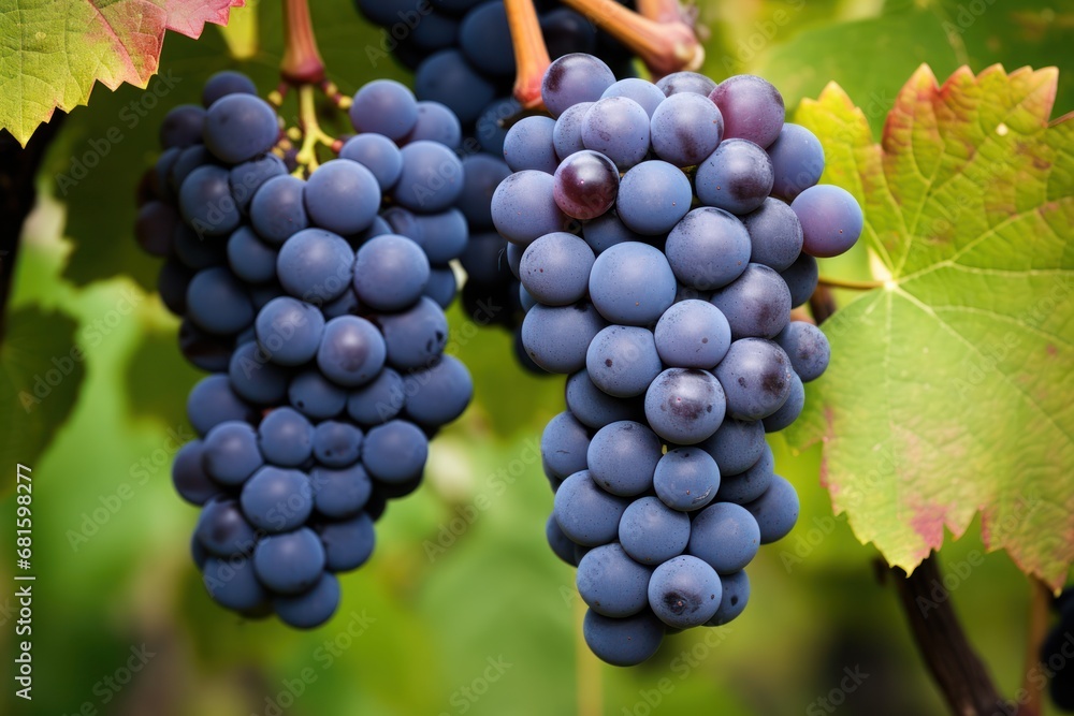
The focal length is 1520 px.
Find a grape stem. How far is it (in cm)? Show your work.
Pixel: (309, 131)
Edges: (308, 85), (310, 171)
Size in pixels = sqrt((310 - 308)**2 + (171 - 85)**2) = 86 px
True size ~ 2.3 cm
Distance from the camera = focal length * true size / size in pixels = 1520 * 2.3 / 86 = 40.7 cm
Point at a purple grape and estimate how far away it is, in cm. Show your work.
Pixel: (735, 177)
Edges: (697, 193), (771, 162)
Size in pixels = sqrt((771 - 697)**2 + (193 - 162)**2) = 80 px
True size ~ 1.7 cm
Distance from the camera = focal length * true size / size in pixels = 1520 * 1.7 / 80 = 32.3 cm
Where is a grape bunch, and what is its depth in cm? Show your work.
Pixel: (668, 329)
Edges: (651, 655), (672, 75)
Size in pixels = sqrt((672 - 651)**2 + (655 - 75)**2) = 580 px
True size ~ 12.8 cm
Distance from the camera = focal length * true size / size in pixels = 1520 * 12.8 / 580 = 33.5 cm
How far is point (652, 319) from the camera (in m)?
0.33
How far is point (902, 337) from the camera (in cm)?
41.1
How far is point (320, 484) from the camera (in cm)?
39.2
